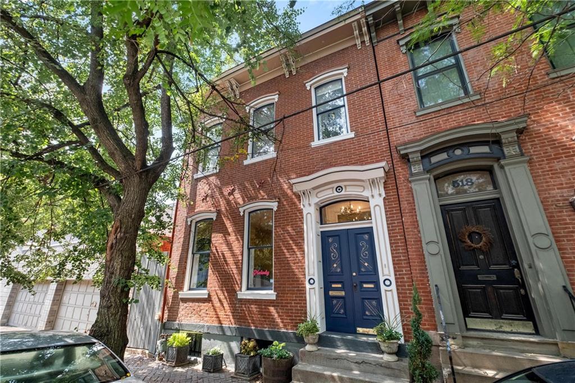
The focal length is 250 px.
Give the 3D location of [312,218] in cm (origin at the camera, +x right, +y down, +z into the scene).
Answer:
(63, 69, 639)

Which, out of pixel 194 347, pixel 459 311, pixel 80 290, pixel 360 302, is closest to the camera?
pixel 459 311

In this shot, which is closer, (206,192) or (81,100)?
(81,100)

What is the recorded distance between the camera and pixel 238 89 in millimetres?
9367

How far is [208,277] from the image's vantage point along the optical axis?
25.4 feet

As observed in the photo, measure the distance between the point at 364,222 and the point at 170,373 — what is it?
600cm

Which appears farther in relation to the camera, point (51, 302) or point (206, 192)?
point (51, 302)

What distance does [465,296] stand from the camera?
16.0 ft

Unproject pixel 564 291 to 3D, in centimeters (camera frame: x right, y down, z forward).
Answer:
(436, 158, 398)

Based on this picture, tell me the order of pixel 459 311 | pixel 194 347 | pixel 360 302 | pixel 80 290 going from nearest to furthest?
pixel 459 311, pixel 360 302, pixel 194 347, pixel 80 290

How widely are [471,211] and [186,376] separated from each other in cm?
730

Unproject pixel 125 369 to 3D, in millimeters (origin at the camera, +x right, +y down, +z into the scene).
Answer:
(-2155, 2364, 3365)

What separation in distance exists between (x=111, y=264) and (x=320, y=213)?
4810mm

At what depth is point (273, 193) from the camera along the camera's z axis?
7227 mm

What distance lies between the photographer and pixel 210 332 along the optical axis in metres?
6.95

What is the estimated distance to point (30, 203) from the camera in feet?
25.1

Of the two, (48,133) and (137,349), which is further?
(137,349)

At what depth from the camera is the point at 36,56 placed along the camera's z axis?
5.80 meters

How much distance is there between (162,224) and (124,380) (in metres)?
5.21

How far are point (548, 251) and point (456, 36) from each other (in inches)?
200

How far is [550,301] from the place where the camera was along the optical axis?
159 inches

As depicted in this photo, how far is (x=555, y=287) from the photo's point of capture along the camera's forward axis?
13.3ft

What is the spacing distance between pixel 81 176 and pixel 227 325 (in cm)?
521
